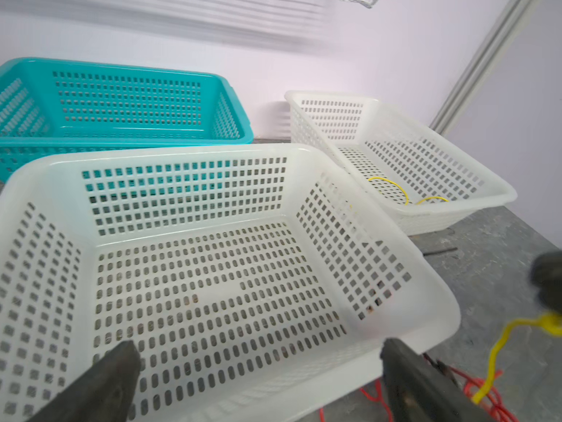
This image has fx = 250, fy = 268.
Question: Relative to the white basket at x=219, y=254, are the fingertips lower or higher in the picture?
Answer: In the picture, the fingertips appear lower than the white basket at x=219, y=254.

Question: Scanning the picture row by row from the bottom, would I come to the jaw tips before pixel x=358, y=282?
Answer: Yes.

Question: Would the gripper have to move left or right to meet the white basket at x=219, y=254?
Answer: Left for the white basket at x=219, y=254.

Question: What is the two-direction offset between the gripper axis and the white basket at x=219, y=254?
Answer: Move 43 mm left and 100 mm down.

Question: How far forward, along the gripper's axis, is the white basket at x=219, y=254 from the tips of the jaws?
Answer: 208 mm.

